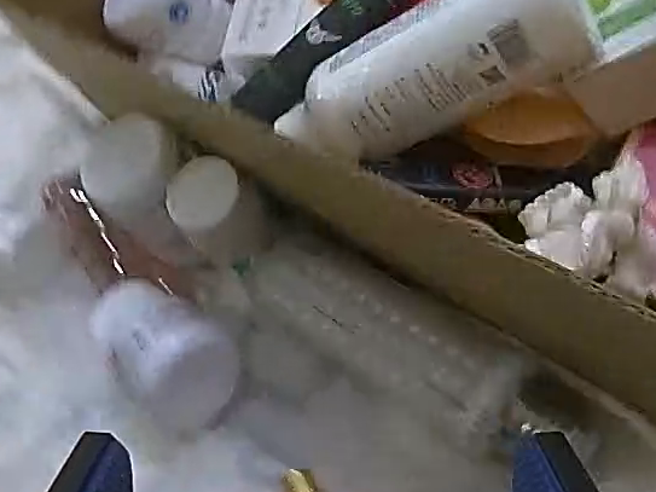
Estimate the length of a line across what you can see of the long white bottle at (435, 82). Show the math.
Real span ≈ 3.6 cm
Endpoints: (403, 15), (455, 124)
Span in the image = √((455 - 403)² + (124 - 15)²) = 121 px
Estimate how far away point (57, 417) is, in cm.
27.0
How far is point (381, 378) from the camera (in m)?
0.220
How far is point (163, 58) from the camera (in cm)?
29.1
